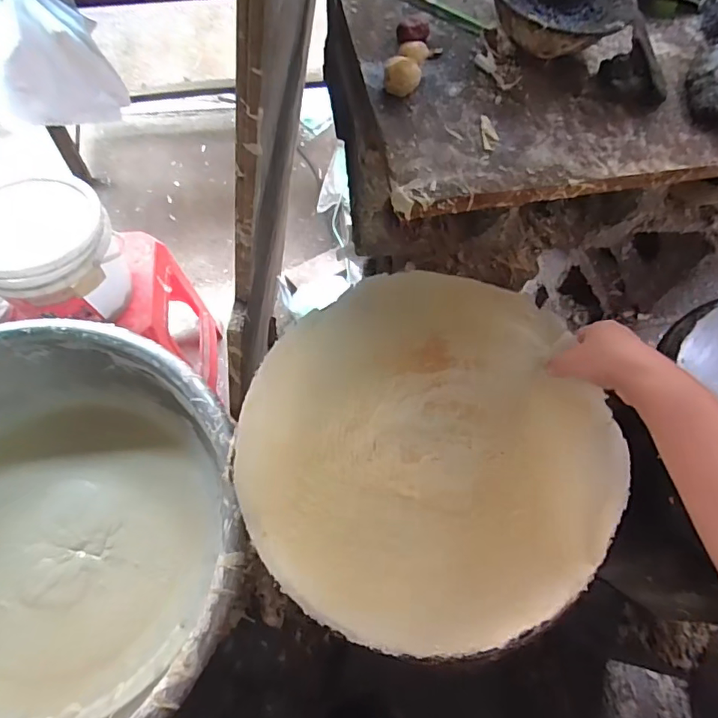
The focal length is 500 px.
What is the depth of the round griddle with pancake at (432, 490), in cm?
48.1
